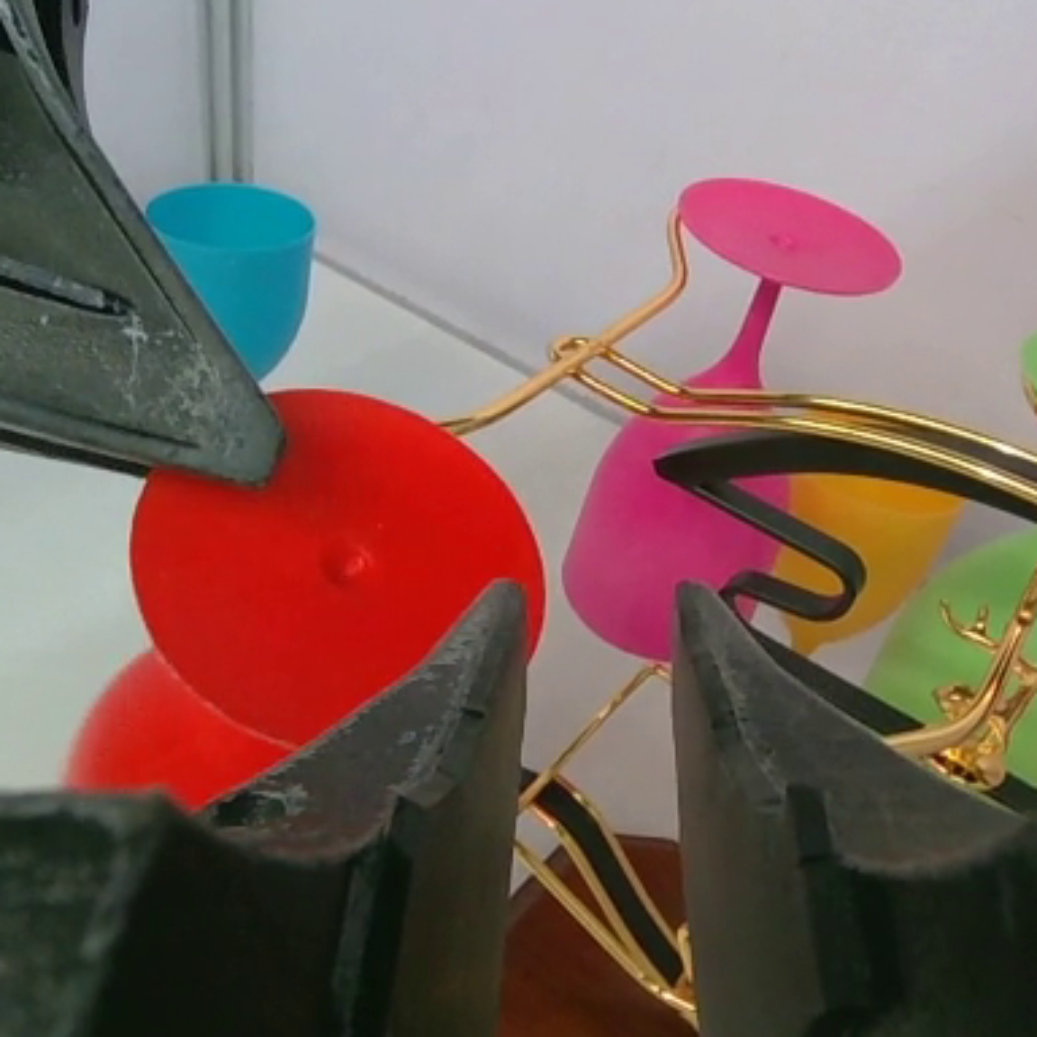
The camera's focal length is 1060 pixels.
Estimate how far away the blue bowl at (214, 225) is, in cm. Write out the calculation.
Physical span ≈ 9.1 cm
Edges: (208, 184), (301, 323)
Span in pixels = √((301 − 208)² + (323 − 184)²) = 167 px
Depth = focal length × physical span / span in pixels = 1060 × 9.1 / 167 = 57.8 cm
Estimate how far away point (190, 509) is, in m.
0.184
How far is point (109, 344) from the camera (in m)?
0.172
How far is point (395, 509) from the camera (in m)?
0.199
